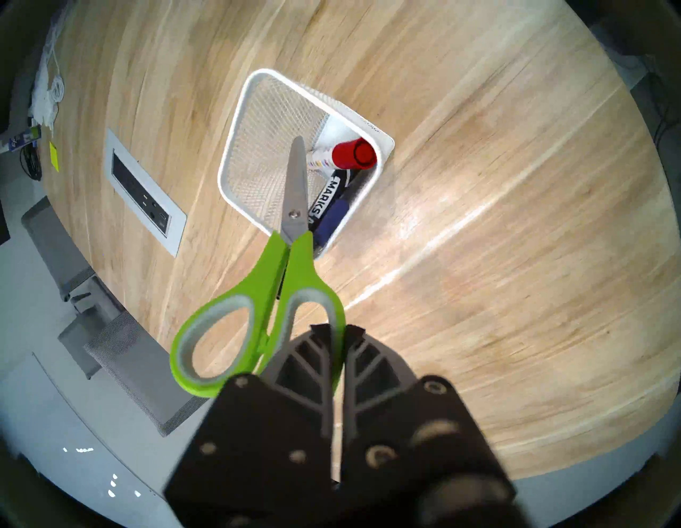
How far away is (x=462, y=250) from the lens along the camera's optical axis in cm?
24.8

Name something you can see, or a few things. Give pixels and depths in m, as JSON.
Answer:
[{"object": "pen holder", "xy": [236, 155], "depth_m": 0.173}, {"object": "scissors", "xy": [294, 192], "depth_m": 0.167}]

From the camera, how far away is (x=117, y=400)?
5.567 feet

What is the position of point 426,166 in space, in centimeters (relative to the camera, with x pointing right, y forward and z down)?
(7.8, 22.5, -8.5)

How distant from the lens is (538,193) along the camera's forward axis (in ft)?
0.646

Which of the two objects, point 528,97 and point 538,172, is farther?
point 538,172

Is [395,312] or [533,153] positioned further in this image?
[395,312]

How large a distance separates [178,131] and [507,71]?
38.0 cm

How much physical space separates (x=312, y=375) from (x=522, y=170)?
22.5cm

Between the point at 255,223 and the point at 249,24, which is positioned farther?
the point at 249,24

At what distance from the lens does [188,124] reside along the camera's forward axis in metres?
0.306

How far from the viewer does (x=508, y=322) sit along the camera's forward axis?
10.35 inches

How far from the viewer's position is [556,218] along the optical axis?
0.653 feet

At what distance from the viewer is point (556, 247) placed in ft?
0.686

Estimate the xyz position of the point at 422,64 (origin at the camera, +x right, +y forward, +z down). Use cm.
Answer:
(6.7, 18.6, -15.9)

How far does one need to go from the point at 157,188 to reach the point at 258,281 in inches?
15.46

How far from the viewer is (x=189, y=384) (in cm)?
9.9

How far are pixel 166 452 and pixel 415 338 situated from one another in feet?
8.133
